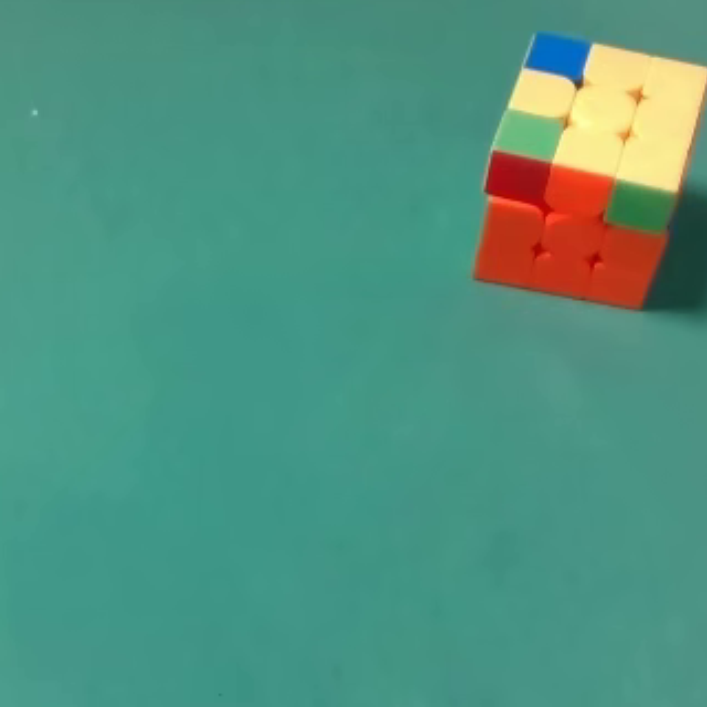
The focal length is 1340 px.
[request] Width of the cube please.
[reply] Around 4.4 cm, I'd say.
[request] Length of the cube?
[reply] Approximately 6.3 cm.
[request] Let me know the depth of the cube.
[reply] About 32.2 cm from the camera.
